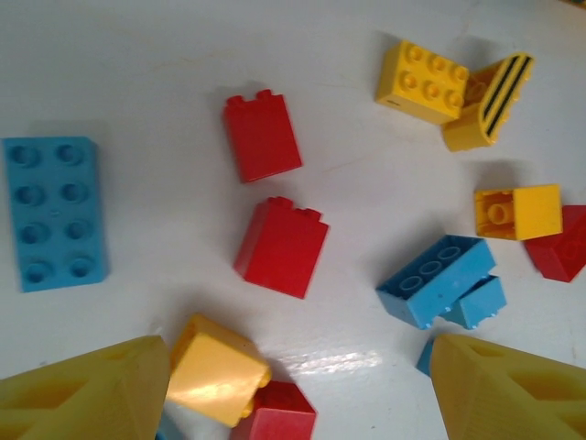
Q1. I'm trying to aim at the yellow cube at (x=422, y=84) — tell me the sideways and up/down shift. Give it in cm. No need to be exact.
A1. right by 7 centimeters, up by 5 centimeters

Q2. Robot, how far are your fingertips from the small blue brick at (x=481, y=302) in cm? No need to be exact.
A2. 16 centimeters

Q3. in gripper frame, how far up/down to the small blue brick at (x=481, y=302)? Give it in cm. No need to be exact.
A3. down by 6 centimeters

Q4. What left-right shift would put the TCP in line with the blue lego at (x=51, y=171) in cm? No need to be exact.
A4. left by 10 centimeters

